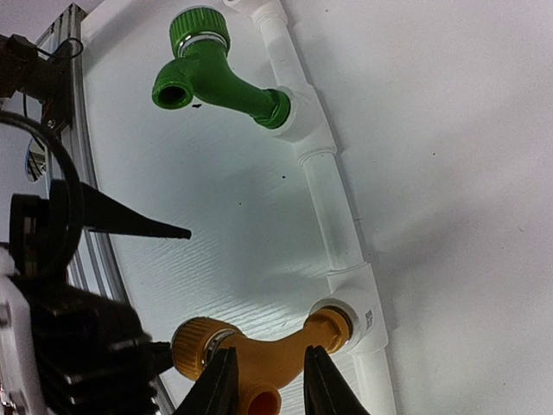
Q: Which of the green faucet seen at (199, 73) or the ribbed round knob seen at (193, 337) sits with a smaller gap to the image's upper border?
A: the green faucet
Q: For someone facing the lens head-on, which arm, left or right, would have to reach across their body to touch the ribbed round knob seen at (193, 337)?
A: left
